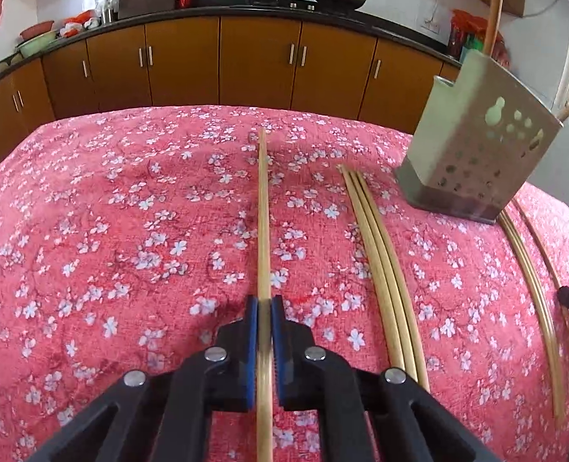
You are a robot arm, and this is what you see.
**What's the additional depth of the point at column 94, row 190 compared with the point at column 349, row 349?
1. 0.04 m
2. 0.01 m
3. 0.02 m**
1. 0.04 m

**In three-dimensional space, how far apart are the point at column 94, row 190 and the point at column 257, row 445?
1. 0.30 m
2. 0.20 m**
2. 0.20 m

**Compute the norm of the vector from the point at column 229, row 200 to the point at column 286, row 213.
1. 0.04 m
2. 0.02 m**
1. 0.04 m

